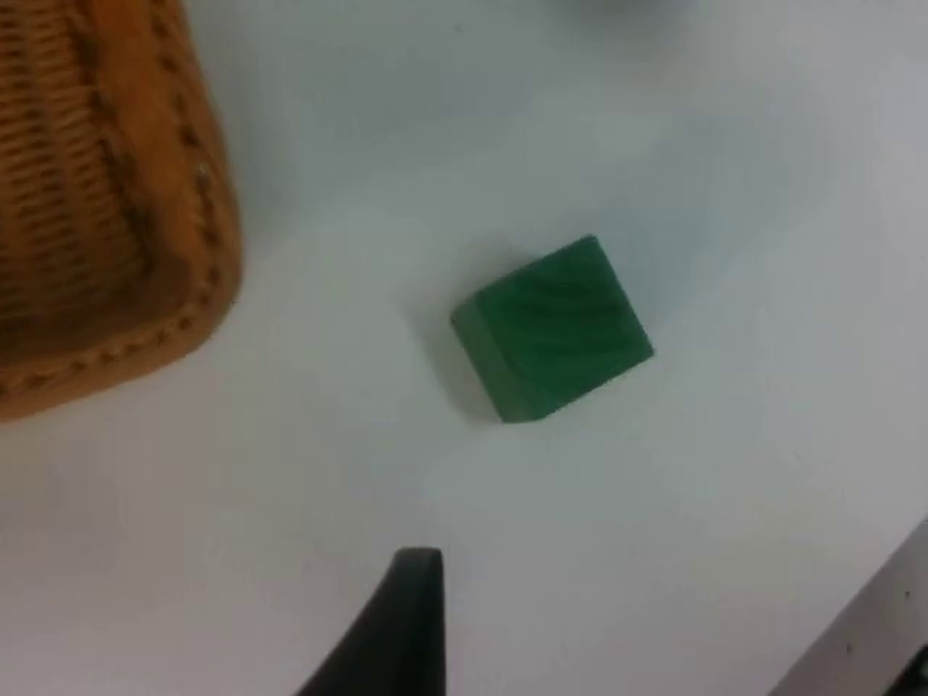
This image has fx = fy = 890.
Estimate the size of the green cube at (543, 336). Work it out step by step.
True size ≈ 6.3 cm
Opposite edges: (477, 371), (626, 294)
Apparent size = sqrt((626 - 477)^2 + (371 - 294)^2) = 168 px
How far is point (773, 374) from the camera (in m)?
0.368
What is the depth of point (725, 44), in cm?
38.3
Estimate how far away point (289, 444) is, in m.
0.326
